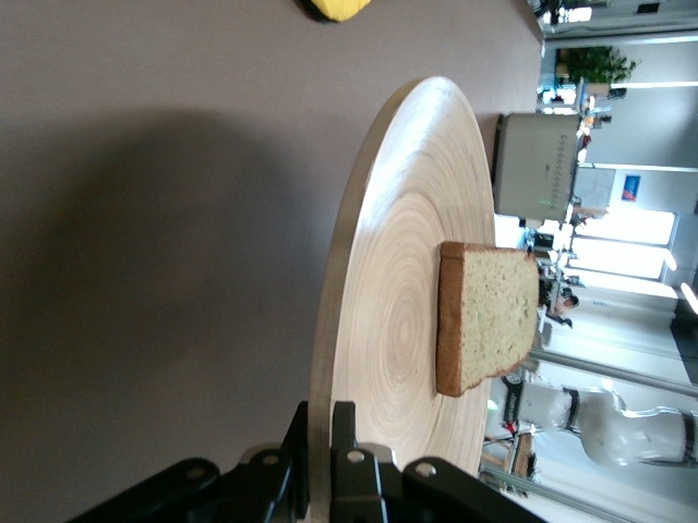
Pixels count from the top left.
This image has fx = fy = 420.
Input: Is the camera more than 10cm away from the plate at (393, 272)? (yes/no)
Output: yes
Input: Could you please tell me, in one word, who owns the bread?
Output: Unknown
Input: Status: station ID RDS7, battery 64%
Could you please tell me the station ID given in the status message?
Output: The station ID is RDS7.
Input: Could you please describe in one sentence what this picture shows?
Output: A black gripper holds the edge of a round wooden board with a slice of bread on it, above a grey surface in a bright indoor workspace.
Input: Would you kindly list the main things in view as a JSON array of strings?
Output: ["slice of bread", "round wooden board", "black gripper", "grey surface", "white robot arm", "green plant", "windows", "person in the background"]
